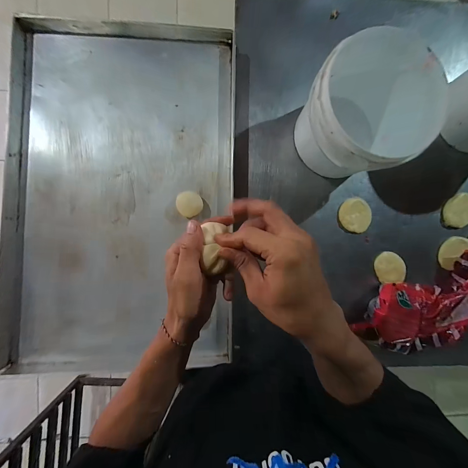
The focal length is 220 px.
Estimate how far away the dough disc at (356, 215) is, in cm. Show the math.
Opposite edges: (355, 197), (354, 234)
Actual size ≈ 8.7 cm
Apparent size = sqrt((355 - 354)^2 + (234 - 197)^2) = 37 px
Distance from the camera = focal length * actual size / apparent size = 220 * 8.7 / 37 = 51.7 cm
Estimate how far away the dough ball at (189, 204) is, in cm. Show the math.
Opposite edges: (189, 190), (189, 219)
Actual size ≈ 6.1 cm
Apparent size = 219 - 190 = 29 px
Distance from the camera = focal length * actual size / apparent size = 220 * 6.1 / 29 = 46.3 cm
